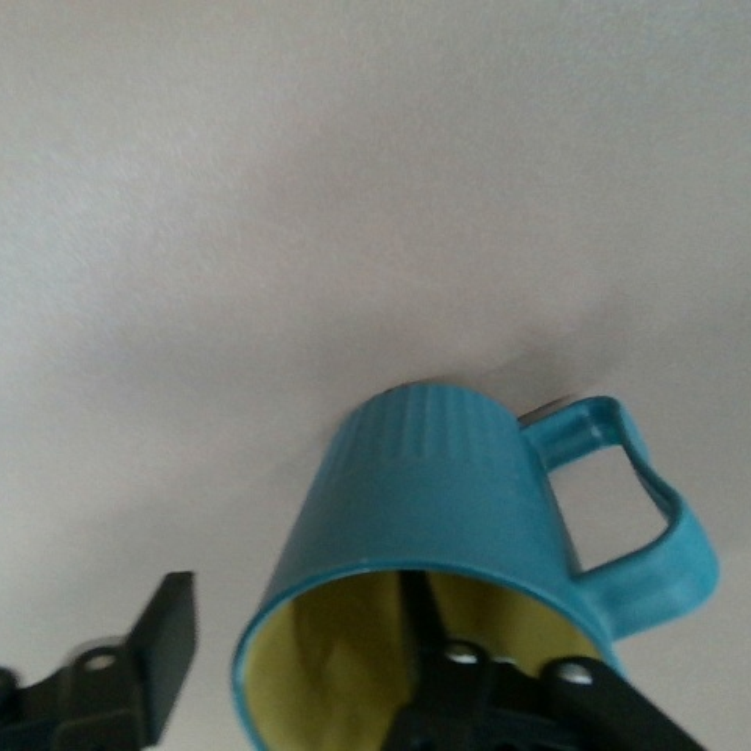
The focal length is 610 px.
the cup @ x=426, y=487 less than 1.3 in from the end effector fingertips No
